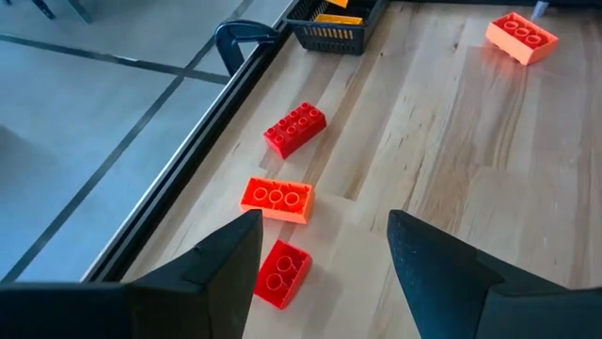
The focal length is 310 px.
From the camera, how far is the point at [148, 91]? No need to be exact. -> 79 in
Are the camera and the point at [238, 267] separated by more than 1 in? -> yes
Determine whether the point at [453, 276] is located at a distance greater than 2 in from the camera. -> yes
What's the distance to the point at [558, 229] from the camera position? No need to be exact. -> 9 in
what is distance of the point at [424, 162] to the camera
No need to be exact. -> 12 in
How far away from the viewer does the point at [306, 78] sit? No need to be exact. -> 16 in
